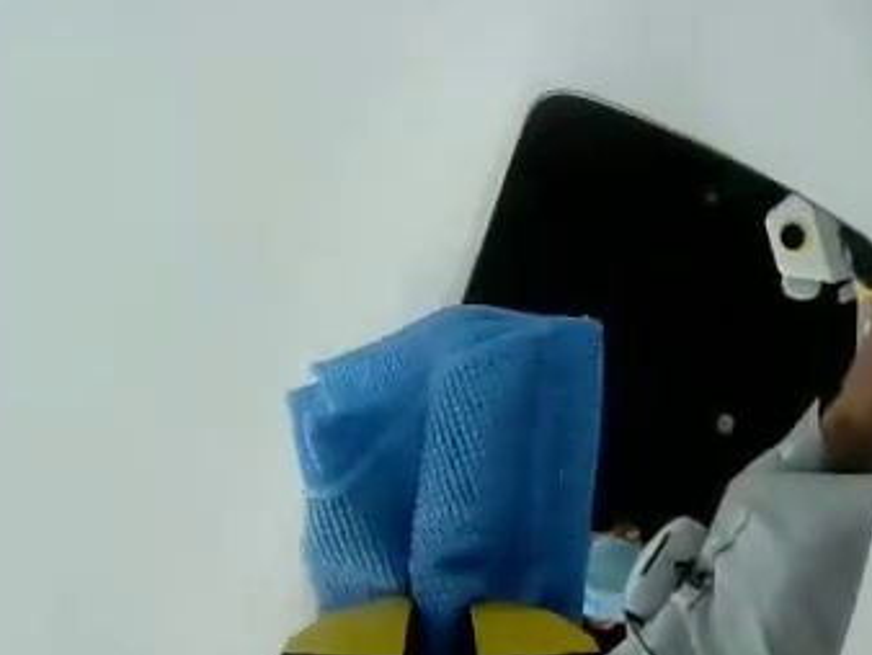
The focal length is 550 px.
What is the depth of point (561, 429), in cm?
12.3
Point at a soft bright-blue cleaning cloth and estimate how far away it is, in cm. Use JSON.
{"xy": [445, 439], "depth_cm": 11.5}
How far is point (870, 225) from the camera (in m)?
0.173
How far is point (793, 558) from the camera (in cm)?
14.3
